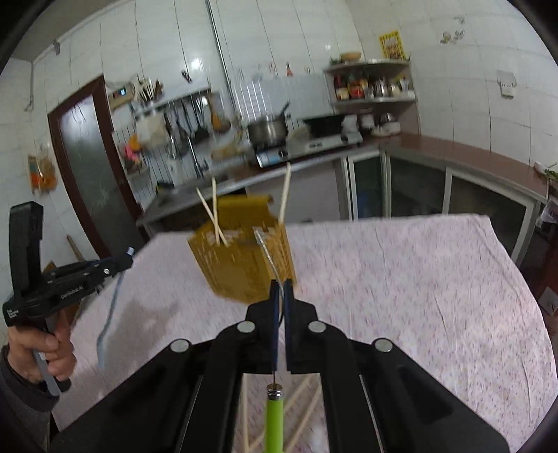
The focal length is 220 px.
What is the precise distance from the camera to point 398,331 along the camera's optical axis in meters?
0.242

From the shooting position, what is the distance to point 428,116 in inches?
47.59

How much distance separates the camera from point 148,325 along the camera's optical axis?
34.1 centimetres

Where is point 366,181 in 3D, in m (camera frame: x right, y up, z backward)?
(0.578, 0.317, -1.321)

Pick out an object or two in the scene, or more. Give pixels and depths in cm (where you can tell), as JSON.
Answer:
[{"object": "yellow slotted utensil holder", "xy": [244, 265], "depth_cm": 30.5}, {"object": "green-handled utensil", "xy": [274, 418]}]

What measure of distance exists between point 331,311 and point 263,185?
0.924 meters

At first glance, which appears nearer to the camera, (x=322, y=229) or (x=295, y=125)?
(x=322, y=229)

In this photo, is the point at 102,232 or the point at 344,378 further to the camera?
the point at 102,232

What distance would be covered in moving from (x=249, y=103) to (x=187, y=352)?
5.443 feet

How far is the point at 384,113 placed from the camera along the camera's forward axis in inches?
61.06

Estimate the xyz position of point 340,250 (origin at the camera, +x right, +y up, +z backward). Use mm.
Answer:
(126, -44, -433)

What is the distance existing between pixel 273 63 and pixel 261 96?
0.312 m

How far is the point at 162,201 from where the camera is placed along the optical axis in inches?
45.47

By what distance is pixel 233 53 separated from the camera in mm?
1178

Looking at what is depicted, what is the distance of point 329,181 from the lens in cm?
129.2

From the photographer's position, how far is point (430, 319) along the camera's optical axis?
0.235m

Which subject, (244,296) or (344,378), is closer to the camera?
(344,378)

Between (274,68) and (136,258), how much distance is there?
62.55 inches
